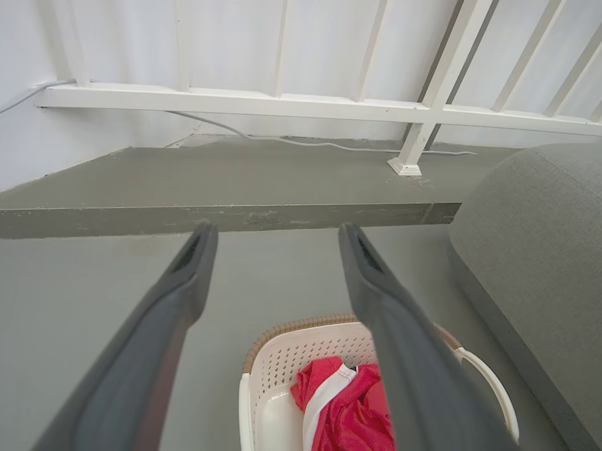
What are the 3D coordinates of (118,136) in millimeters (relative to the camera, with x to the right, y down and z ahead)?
(-444, -218, 696)

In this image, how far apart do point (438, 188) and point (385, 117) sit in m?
0.247

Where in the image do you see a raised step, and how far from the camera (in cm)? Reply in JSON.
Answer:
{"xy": [218, 184], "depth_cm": 68.0}

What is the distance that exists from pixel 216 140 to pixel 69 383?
632mm

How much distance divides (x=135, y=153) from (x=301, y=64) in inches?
20.20

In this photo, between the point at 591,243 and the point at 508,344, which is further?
the point at 508,344

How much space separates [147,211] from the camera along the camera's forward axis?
0.584m

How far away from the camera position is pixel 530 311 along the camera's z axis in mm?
473

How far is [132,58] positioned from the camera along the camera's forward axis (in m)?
0.627

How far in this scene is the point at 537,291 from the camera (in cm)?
46.4

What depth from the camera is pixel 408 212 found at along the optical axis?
2.556 ft

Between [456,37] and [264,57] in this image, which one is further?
[264,57]

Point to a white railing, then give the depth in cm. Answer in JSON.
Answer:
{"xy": [268, 103], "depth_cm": 63.5}

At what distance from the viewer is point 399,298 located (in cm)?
8.0

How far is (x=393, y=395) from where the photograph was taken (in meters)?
0.071

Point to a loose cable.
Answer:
(299, 143)

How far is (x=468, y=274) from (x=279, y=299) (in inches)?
13.79

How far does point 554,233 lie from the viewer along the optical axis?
0.446 m

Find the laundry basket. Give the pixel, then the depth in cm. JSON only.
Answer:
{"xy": [274, 369], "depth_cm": 41.8}

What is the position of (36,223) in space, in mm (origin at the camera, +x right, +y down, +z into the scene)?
(-516, -2, 536)
